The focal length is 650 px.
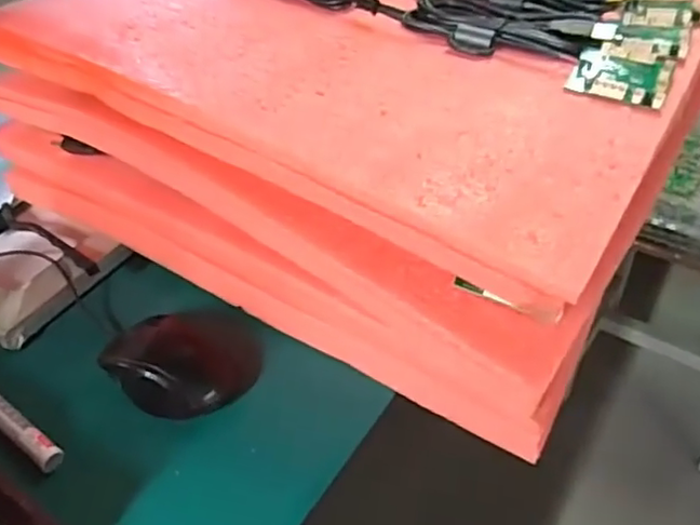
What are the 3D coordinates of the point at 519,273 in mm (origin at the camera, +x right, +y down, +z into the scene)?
(82, 5, 335)

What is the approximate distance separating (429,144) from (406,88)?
0.068 metres

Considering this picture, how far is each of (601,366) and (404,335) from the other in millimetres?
1036

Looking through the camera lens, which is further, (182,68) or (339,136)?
(182,68)

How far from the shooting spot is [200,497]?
1.279 feet

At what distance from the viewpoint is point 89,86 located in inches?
17.17

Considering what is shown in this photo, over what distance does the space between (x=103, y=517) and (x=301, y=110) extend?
10.68 inches

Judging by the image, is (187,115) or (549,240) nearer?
(549,240)

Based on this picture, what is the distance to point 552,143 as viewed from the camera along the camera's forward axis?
402 mm

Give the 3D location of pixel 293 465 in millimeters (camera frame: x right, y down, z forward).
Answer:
(-36, 124, 409)

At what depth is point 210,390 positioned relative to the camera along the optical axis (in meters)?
0.430

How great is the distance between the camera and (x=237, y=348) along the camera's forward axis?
457 millimetres

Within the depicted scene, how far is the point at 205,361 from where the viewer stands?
44.3 cm

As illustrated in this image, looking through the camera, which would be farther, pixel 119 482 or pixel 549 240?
pixel 119 482

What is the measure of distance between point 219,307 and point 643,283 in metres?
1.161

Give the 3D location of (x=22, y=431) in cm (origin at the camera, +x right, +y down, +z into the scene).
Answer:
(-20.7, 10.7, 39.8)

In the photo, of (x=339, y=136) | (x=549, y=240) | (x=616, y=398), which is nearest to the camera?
(x=549, y=240)

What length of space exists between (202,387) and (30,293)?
0.547 feet

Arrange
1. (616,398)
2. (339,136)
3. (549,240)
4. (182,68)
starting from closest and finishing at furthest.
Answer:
1. (549,240)
2. (339,136)
3. (182,68)
4. (616,398)

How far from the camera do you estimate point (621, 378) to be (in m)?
1.322

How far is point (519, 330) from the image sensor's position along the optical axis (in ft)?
1.230

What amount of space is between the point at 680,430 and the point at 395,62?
105.3 cm

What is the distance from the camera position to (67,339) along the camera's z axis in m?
0.472
